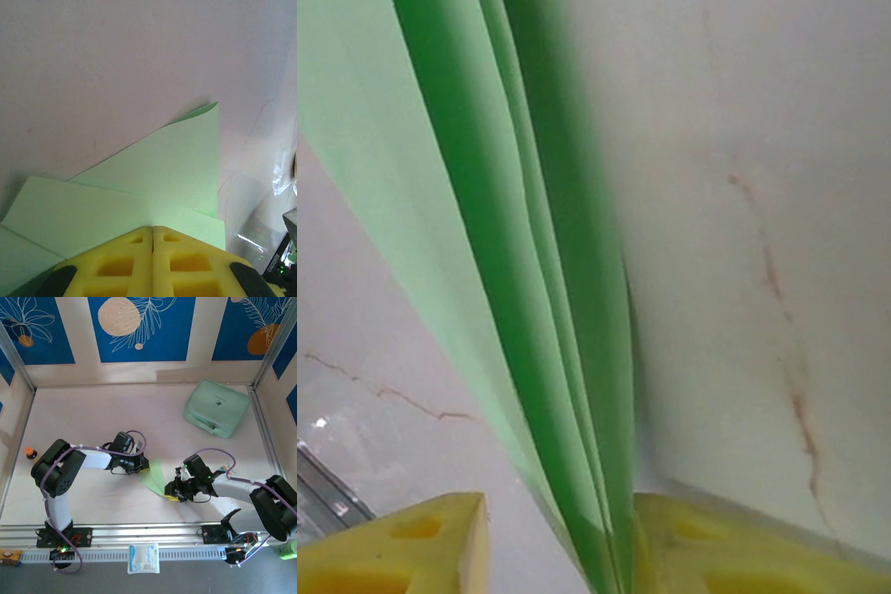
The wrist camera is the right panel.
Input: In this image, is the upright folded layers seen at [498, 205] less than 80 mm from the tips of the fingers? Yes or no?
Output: yes
